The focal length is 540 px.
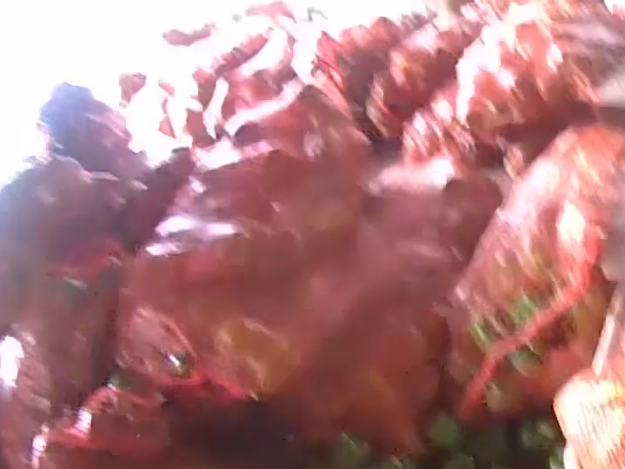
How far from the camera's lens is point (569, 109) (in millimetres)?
1357

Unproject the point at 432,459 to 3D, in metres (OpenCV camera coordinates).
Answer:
(0.210, 0.405, 0.888)

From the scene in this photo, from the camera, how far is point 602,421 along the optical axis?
0.443 metres

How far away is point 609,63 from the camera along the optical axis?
1.320 meters

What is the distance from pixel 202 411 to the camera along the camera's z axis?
1.028 metres

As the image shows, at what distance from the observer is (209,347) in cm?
102.7

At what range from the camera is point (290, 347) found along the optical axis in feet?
3.270

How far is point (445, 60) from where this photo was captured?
1.994 metres

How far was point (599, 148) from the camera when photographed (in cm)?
116.3

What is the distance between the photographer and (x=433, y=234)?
1.263 m
